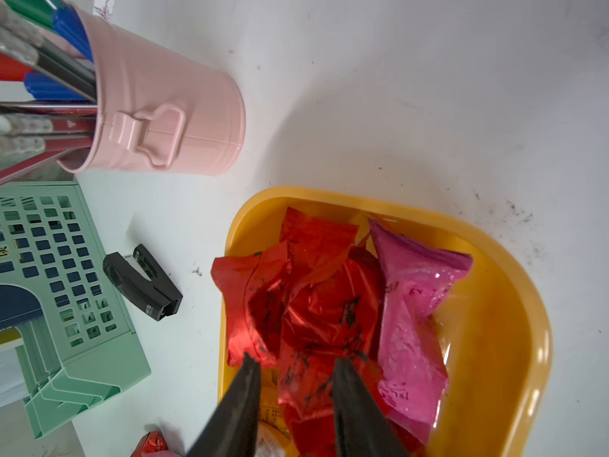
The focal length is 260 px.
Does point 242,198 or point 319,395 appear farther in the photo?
point 242,198

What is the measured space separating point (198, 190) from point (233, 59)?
0.397 ft

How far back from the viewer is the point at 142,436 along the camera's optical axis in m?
0.406

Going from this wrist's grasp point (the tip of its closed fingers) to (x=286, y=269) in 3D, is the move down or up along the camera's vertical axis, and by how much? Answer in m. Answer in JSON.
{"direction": "up", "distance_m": 0.027}

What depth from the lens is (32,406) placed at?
42.5 cm

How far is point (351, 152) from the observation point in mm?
185

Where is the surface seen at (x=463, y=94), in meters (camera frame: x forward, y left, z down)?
(0.151, -0.090, -0.071)

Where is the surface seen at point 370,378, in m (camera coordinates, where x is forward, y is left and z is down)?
(0.141, -0.036, 0.076)

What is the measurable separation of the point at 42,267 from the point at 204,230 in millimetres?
267

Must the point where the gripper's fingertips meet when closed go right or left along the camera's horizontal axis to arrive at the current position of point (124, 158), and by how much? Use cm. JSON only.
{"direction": "left", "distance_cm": 11.2}

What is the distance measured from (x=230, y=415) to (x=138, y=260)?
323 mm

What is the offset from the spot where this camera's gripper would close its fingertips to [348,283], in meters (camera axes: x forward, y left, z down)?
(0.053, -0.030, -0.021)

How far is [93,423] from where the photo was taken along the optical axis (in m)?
0.509

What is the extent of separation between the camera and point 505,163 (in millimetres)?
147

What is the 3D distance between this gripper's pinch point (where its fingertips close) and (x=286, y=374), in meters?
0.038

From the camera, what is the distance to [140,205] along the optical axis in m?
0.323

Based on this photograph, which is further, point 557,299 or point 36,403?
point 36,403

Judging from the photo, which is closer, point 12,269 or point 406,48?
point 406,48

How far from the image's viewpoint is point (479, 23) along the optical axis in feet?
0.472

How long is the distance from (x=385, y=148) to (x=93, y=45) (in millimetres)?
175

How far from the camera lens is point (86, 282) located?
36.2 centimetres

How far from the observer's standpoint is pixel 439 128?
15.9cm

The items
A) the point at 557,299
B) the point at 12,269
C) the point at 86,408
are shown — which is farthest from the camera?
the point at 86,408

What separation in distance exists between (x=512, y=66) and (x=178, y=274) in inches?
13.19

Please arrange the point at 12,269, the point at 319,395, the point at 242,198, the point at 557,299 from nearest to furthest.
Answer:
the point at 319,395 < the point at 557,299 < the point at 242,198 < the point at 12,269

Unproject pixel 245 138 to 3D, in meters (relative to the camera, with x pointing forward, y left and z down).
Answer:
(0.227, 0.053, -0.076)

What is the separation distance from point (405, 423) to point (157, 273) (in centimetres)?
29.5
